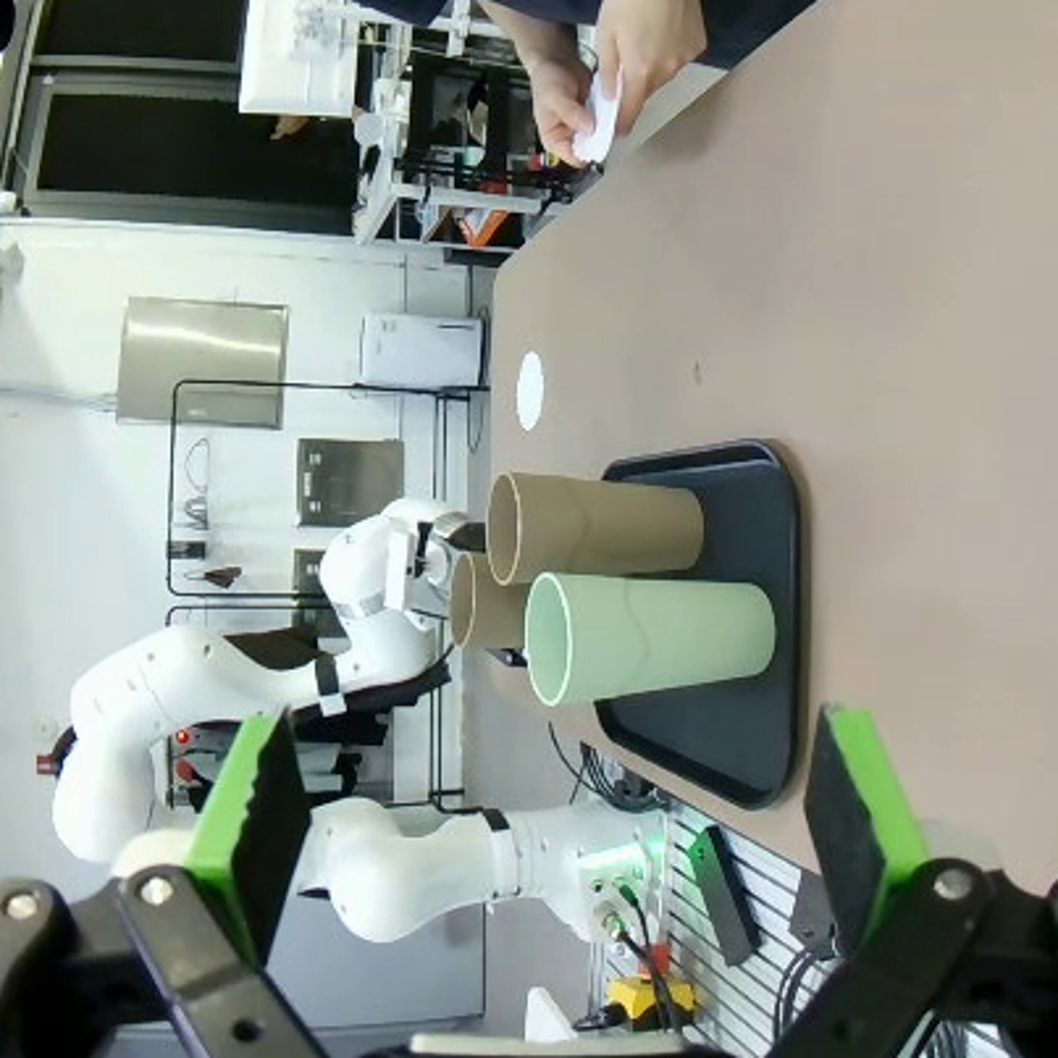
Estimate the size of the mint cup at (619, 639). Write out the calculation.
Actual size ≈ 17.2 cm
Edge pixels: (526, 639), (773, 639)
Apparent size = 773 - 526 = 247 px
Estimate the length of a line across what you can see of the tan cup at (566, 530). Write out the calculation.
Actual size ≈ 16.9 cm
Edge pixels: (489, 530), (702, 530)
Apparent size = 702 - 489 = 213 px
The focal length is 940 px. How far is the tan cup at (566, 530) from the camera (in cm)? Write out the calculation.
Depth = focal length × actual size / apparent size = 940 × 16.9 / 213 = 74.6 cm
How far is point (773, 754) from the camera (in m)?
0.622
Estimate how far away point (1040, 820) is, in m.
0.390
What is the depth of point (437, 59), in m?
3.236
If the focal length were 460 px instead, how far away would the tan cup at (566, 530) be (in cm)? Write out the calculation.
Depth = focal length × actual size / apparent size = 460 × 16.9 / 213 = 36.5 cm
